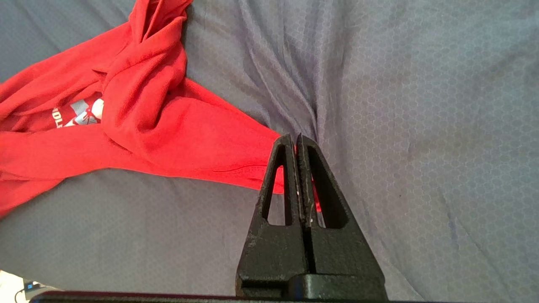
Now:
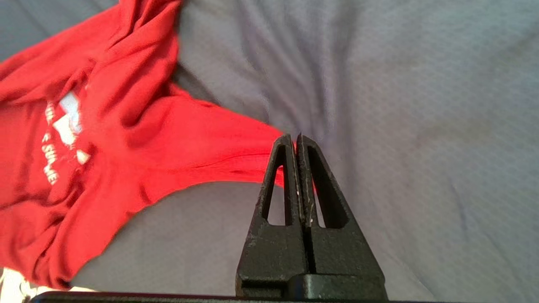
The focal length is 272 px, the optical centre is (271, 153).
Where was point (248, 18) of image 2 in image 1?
[250, 37]
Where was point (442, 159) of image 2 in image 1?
[433, 171]
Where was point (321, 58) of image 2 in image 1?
[319, 75]
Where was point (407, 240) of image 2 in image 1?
[400, 249]
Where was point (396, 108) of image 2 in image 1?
[388, 123]
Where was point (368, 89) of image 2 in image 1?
[363, 104]
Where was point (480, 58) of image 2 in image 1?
[466, 77]
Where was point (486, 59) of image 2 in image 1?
[471, 78]
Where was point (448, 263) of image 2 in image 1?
[439, 271]
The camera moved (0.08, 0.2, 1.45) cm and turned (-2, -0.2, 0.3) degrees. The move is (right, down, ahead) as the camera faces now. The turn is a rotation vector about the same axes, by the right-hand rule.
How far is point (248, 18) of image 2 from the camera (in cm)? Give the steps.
Same point in image 1: (250, 37)
Lens distortion: small
Without the rotation = (250, 37) rotated by (2, 0.2, -0.3) degrees = (250, 26)
Disparity in y = 26 - 18 = 8 px, too small to triangulate
Depth ≈ 30.0 cm
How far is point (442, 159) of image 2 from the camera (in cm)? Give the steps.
Same point in image 1: (433, 171)
Lens distortion: small
Without the rotation = (433, 171) rotated by (2, 0.2, -0.3) degrees = (434, 161)
Disparity in x = 434 - 442 = -8 px, too small to triangulate
Depth ≈ 24.2 cm
